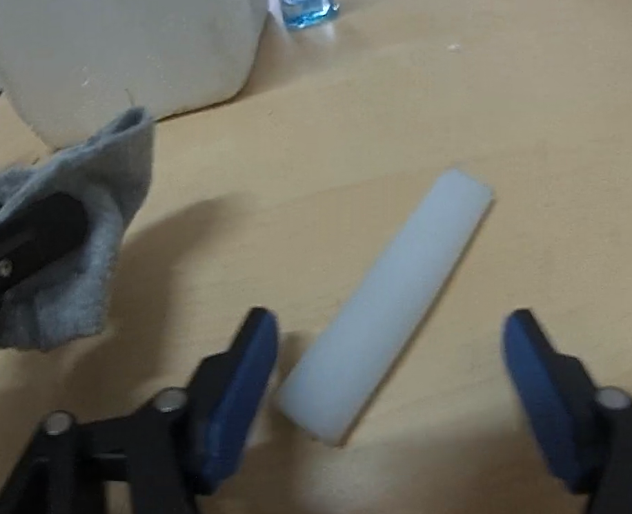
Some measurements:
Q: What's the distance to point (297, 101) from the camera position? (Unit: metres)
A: I'd estimate 0.224m.
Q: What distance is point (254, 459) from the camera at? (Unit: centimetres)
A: About 11.6cm from the camera.
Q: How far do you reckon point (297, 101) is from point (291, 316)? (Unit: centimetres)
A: I'd say 13.3cm.
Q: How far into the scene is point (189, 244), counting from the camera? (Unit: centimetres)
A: It's roughly 17.4cm from the lens.
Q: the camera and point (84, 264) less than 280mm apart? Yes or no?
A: yes
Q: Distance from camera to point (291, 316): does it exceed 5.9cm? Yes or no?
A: yes
